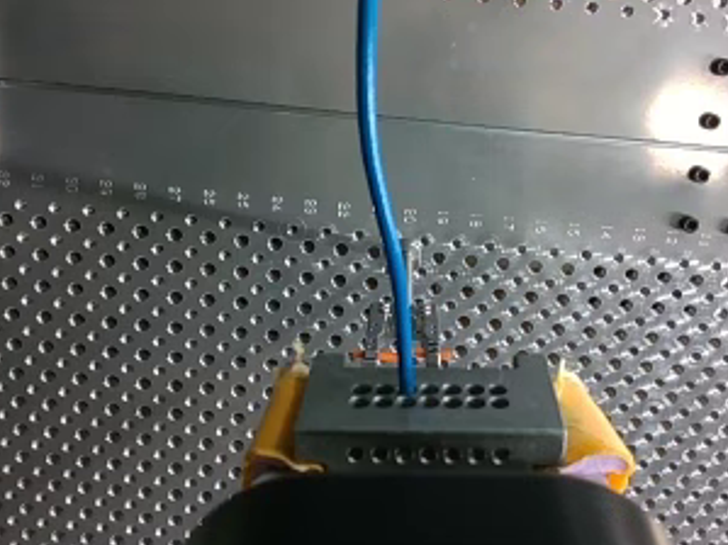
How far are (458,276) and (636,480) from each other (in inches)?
7.45

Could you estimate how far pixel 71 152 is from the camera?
0.442m

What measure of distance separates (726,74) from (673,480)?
264mm

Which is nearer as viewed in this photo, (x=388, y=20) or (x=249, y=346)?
(x=388, y=20)

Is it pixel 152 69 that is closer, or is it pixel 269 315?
pixel 152 69

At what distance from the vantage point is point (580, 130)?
0.419m

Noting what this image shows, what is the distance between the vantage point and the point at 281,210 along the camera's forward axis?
17.48 inches

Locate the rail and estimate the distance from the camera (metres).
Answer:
(266,125), 0.430 metres

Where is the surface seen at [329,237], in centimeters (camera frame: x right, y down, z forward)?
(-2.0, -2.1, 44.6)

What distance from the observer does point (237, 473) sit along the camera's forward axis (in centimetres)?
50.0

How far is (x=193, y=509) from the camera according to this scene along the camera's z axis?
0.508m

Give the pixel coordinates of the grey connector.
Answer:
[432, 414]

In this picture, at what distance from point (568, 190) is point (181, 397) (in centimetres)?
27.7

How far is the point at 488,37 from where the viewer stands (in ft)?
1.341

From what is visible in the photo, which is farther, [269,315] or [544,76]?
[269,315]

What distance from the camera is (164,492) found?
1.650ft

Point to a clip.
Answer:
[429,334]

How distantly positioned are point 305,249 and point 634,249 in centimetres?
20.1

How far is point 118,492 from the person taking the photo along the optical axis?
0.508m

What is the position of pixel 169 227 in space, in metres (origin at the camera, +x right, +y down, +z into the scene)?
(-0.116, -0.027, 0.451)
